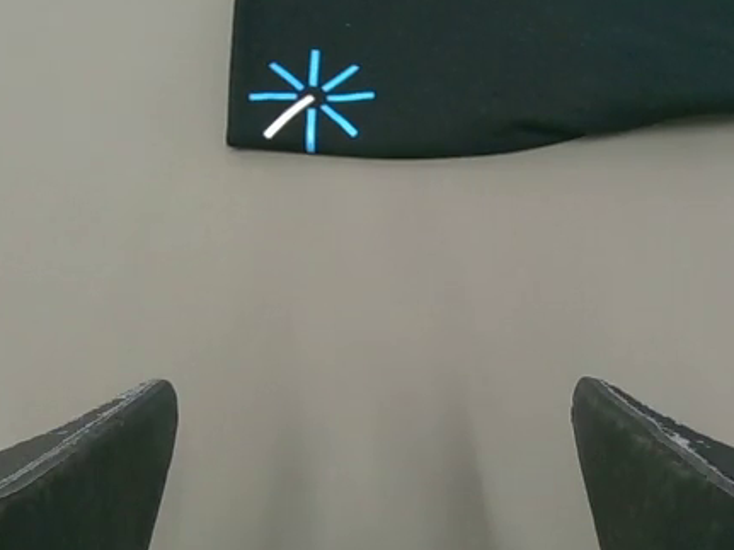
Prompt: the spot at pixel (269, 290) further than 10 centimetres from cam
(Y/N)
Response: Y

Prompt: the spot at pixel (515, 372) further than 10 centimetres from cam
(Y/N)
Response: Y

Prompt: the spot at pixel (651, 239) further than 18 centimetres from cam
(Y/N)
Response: Y

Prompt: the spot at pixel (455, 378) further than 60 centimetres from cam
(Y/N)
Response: N

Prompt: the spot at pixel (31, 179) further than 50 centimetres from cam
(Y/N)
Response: N

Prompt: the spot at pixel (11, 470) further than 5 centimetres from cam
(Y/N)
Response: Y

